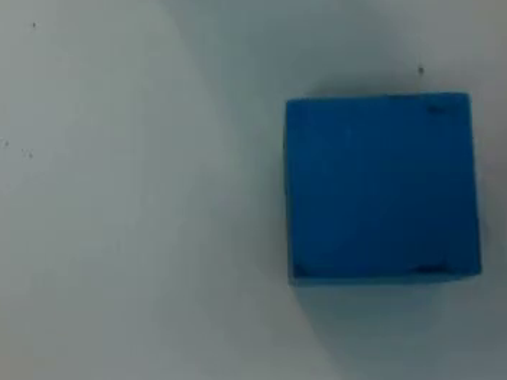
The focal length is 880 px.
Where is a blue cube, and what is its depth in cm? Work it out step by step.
Pixel: (380, 166)
Opposite edges: (286, 193), (473, 186)
Apparent size = √((473 − 286)² + (193 − 186)²) = 187 px
Actual size ≈ 4.8 cm
Depth = focal length × actual size ÷ apparent size = 880 × 4.8 ÷ 187 = 22.6 cm
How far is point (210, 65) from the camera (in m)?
0.289
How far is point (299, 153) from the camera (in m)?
0.233
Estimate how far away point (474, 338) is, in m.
0.273
